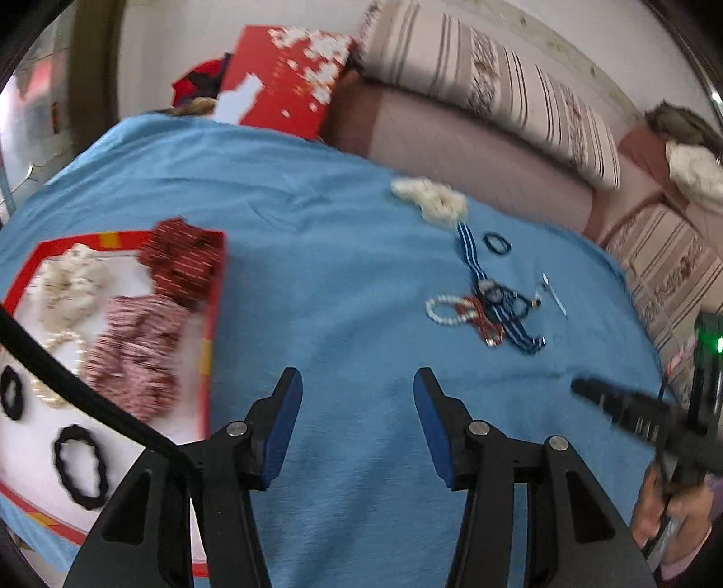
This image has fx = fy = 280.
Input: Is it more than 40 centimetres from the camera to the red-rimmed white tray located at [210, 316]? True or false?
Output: False.
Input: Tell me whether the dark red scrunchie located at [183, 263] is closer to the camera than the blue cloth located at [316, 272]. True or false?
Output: True.
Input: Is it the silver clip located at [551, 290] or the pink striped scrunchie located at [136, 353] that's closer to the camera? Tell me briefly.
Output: It's the pink striped scrunchie.
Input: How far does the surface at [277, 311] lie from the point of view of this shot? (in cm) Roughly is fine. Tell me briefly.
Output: It's roughly 22 centimetres from the lens.
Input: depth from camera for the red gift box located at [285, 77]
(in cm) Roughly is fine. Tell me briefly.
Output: 37 centimetres, roughly.
